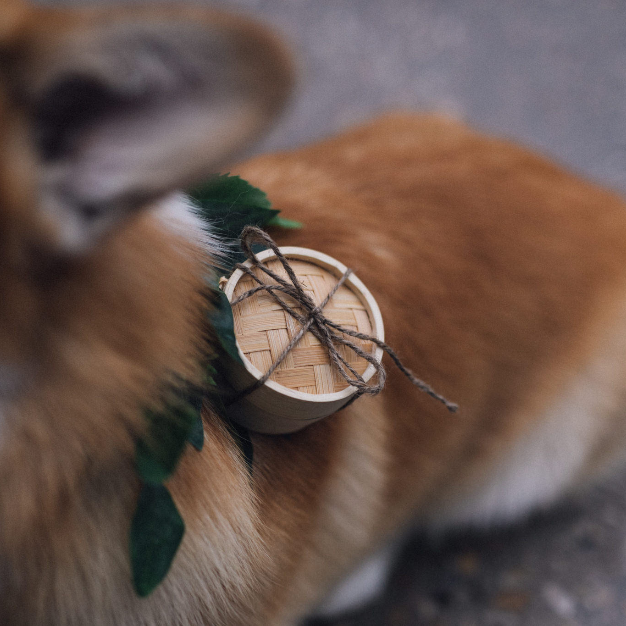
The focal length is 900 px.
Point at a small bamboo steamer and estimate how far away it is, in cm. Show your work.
Location: (307, 358)
Edges: (268, 434), (326, 255)
Apparent span = sqrt((326 - 268)^2 + (434 - 255)^2) = 188 px
True span: about 9.1 cm
Distance from the camera = focal length * true span / apparent span = 900 * 9.1 / 188 = 43.6 cm
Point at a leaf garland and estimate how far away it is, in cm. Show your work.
Location: (185, 395)
Edges: (140, 594), (246, 181)
Apparent span = sqrt((246 - 140)^2 + (594 - 181)^2) = 426 px
True span: about 18.8 cm
Distance from the camera = focal length * true span / apparent span = 900 * 18.8 / 426 = 39.7 cm
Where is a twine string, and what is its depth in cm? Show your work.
Location: (318, 324)
Edges: (240, 241), (454, 412)
Apparent span = sqrt((454 - 240)^2 + (412 - 241)^2) = 274 px
True span: about 13.3 cm
Distance from the camera = focal length * true span / apparent span = 900 * 13.3 / 274 = 43.7 cm
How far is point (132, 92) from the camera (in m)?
0.32
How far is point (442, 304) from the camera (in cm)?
55.9
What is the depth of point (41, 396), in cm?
35.4
